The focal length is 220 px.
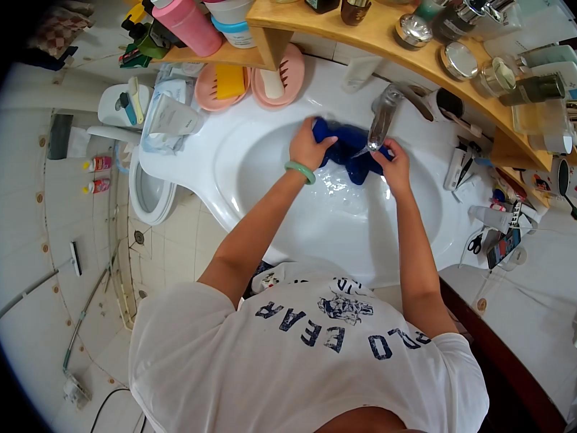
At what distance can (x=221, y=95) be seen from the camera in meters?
0.43

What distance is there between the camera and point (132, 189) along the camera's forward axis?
1.03 metres

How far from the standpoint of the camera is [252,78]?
0.42 meters

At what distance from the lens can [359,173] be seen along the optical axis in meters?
0.61

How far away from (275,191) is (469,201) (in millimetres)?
531

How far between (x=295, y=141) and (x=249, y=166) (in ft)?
0.48

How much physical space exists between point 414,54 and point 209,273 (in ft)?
1.26

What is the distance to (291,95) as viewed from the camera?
0.42m

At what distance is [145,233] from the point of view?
62.65 inches

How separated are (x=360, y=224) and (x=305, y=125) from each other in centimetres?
34.8

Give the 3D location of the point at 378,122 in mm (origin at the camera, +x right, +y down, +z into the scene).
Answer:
(171, -184, 374)

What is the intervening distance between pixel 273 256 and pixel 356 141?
358 millimetres

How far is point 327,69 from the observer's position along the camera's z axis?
428 mm

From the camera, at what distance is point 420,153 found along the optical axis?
1.539 feet

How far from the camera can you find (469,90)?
0.473ft

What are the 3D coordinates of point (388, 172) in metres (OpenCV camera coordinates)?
(0.200, -0.091, 0.410)

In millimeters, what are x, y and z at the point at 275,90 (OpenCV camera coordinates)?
(-36, -274, 426)
